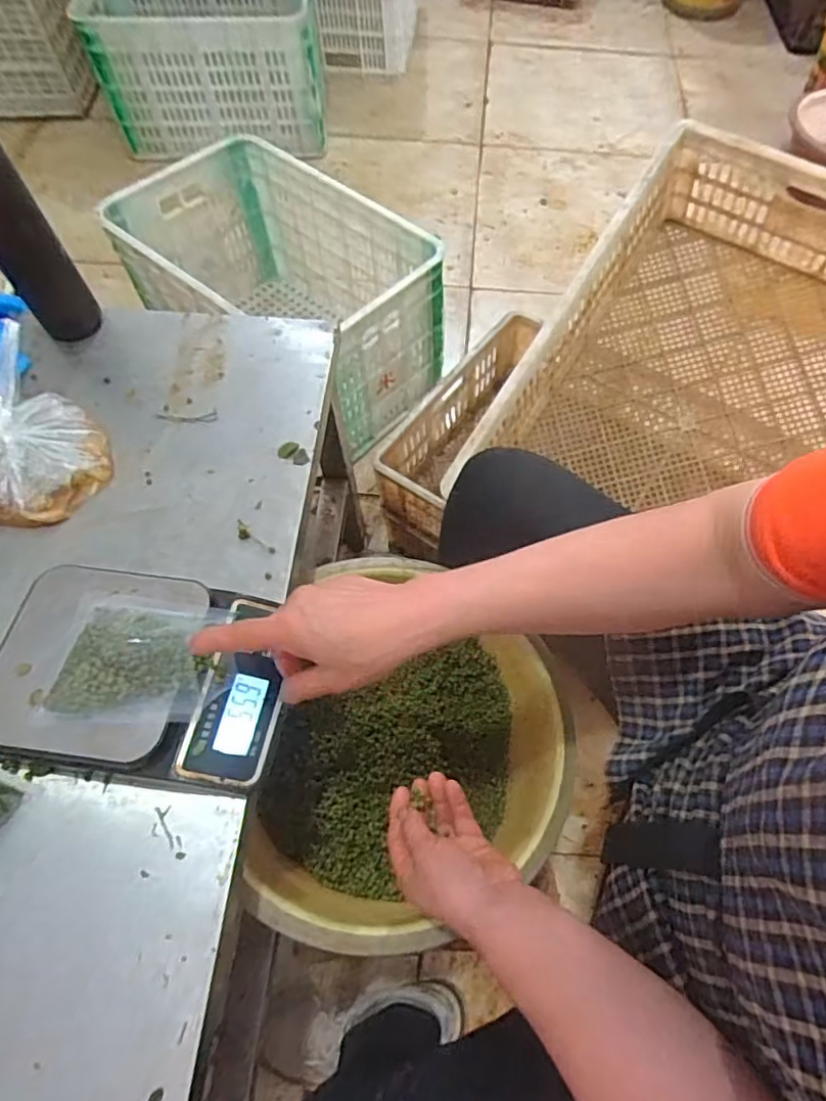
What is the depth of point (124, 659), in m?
0.407
